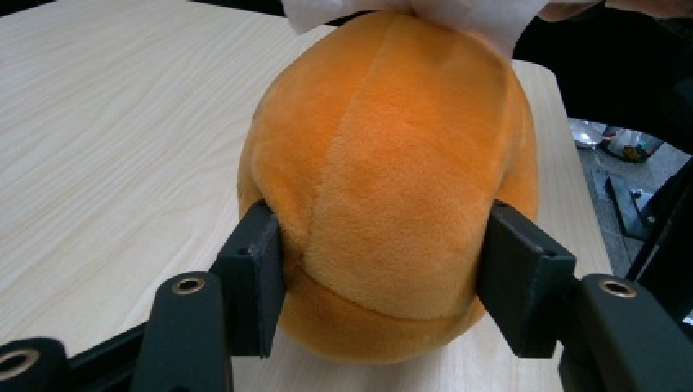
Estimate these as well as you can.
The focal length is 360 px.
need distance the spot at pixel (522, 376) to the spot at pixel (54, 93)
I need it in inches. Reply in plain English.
Close to 15 inches.
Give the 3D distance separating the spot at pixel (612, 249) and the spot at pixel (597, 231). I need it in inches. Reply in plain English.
45 inches
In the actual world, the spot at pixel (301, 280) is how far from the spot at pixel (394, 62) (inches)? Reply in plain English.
Best guess: 2 inches.
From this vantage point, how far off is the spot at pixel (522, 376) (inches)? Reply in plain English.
Its depth is about 6 inches.
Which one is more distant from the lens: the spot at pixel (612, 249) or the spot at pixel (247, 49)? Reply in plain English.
I'd go with the spot at pixel (612, 249).
